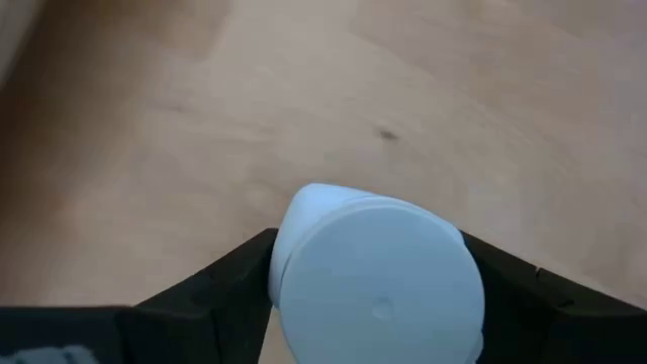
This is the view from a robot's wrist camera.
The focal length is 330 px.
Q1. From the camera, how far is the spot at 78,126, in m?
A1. Looks like 0.150 meters.

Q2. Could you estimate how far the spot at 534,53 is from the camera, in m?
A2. 0.154 meters from the camera.

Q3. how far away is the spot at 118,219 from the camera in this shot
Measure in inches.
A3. I'd say 5.9 inches.

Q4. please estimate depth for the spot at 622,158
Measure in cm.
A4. Depth: 15.4 centimeters.

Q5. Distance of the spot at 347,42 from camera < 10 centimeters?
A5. no

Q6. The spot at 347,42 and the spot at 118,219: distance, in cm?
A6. 13.4 centimeters or so.

